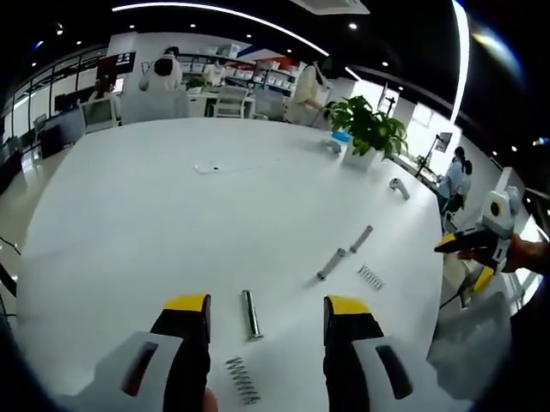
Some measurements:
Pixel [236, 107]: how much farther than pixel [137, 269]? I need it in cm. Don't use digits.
Two hundred thirty-six centimetres.

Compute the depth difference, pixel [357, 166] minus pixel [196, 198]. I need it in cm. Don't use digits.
Forty-three centimetres.

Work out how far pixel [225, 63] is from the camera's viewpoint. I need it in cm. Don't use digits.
Three hundred seventy-two centimetres.

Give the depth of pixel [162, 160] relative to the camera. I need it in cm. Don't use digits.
Thirty-nine centimetres.

